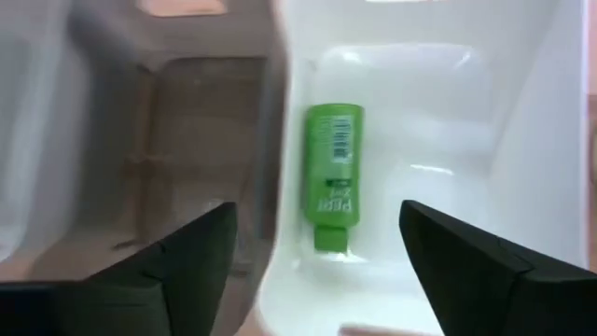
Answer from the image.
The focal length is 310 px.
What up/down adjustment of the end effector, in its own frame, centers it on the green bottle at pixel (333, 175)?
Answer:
Down by 0.020 metres.
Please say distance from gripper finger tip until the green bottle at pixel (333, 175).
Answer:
Roughly 0.094 metres.
